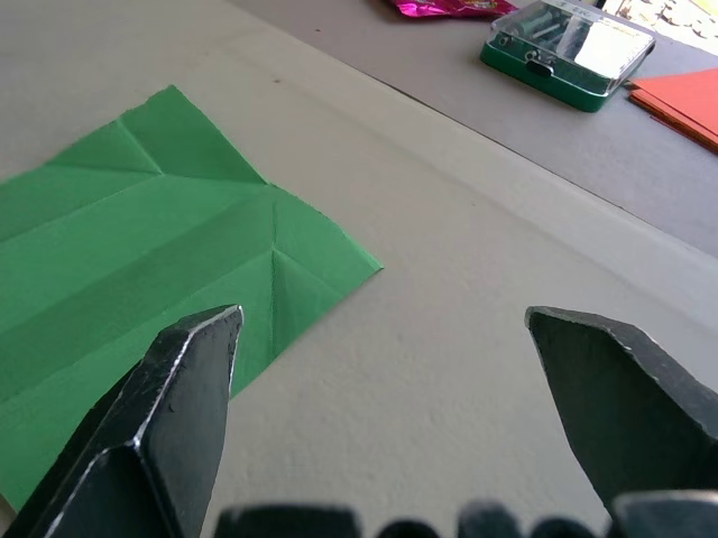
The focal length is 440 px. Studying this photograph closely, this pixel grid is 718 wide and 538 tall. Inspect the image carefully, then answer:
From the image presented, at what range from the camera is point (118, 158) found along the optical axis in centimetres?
20.5

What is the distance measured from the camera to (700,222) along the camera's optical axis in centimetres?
24.9

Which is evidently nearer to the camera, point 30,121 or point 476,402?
point 476,402

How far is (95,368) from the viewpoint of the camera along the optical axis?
0.469ft

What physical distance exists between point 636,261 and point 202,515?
224 mm

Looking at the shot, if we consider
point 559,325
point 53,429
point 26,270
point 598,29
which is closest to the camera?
point 559,325

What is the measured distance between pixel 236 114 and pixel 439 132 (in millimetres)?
119

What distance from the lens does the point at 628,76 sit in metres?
0.351

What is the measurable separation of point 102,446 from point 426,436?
0.359 ft

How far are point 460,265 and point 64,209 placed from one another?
0.564ft

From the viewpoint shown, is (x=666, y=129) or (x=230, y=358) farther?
(x=666, y=129)

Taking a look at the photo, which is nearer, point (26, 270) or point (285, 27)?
point (26, 270)

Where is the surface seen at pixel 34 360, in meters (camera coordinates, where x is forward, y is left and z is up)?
(0.141, 0.106, -0.031)

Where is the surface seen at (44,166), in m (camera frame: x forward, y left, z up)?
(0.194, 0.141, 0.045)

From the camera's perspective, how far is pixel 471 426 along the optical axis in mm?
149

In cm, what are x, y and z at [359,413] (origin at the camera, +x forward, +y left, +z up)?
(14.6, 0.0, -4.9)

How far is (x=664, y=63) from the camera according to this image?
40.0 centimetres

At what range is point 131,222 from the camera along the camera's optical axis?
185mm

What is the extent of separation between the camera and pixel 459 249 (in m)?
0.202

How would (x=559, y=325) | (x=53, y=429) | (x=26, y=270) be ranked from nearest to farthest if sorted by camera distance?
(x=559, y=325) < (x=53, y=429) < (x=26, y=270)

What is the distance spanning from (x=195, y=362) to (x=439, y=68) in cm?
30.5

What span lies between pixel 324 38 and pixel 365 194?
16.9 cm

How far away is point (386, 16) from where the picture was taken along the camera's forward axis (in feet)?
1.197
